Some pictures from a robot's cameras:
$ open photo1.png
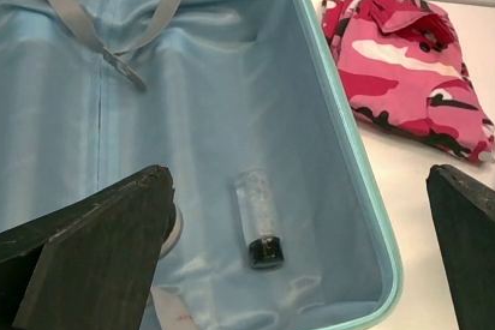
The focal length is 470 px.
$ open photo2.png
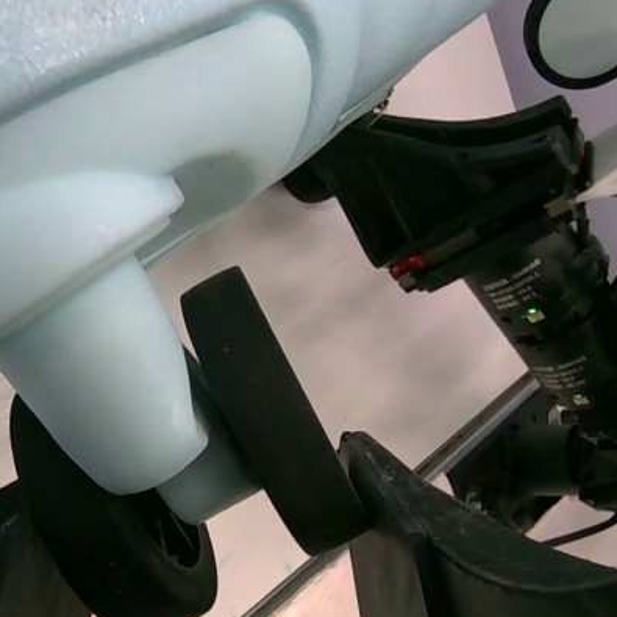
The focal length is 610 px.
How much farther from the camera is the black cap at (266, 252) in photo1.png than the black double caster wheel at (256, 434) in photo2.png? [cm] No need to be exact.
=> 33
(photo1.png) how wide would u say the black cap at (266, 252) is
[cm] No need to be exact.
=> 3
